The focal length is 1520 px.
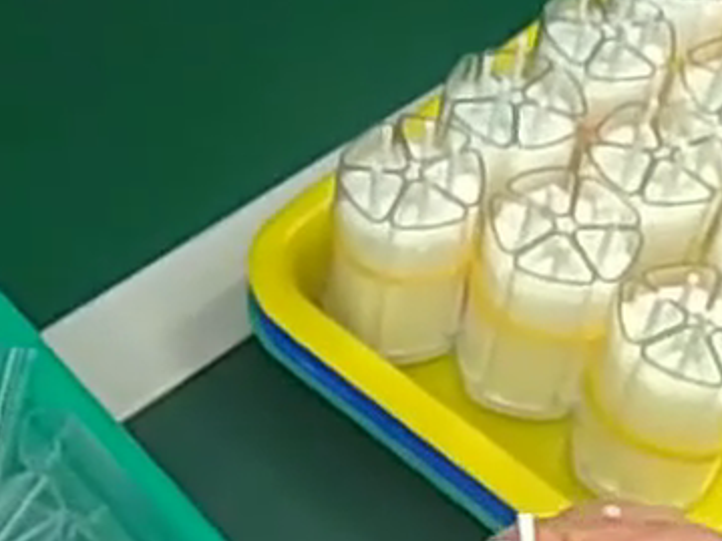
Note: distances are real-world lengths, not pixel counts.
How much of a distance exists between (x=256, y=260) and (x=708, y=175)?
0.125 metres

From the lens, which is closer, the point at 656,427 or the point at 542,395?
the point at 656,427

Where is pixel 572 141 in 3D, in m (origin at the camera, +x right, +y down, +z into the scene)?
(0.058, -0.035, 0.418)

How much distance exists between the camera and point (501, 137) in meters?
0.415

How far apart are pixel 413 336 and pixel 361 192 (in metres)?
0.053

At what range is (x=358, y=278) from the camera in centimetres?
41.1

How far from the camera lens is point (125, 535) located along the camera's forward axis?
381 millimetres

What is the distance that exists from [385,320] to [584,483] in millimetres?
69

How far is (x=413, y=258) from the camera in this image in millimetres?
396

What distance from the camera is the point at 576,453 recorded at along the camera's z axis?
1.357ft

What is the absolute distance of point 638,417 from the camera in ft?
1.243

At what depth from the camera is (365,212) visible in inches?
15.34

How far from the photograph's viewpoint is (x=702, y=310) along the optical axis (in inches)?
14.94

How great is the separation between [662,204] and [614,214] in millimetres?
22

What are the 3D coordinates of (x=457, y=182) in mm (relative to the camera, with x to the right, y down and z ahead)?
(25, -23, 399)

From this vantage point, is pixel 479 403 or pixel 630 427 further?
pixel 479 403

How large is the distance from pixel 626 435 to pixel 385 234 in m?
0.079

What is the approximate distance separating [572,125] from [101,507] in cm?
16.2

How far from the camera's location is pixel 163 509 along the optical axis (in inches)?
15.16

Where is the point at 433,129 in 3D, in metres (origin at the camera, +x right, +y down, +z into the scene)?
(0.019, -0.037, 0.401)
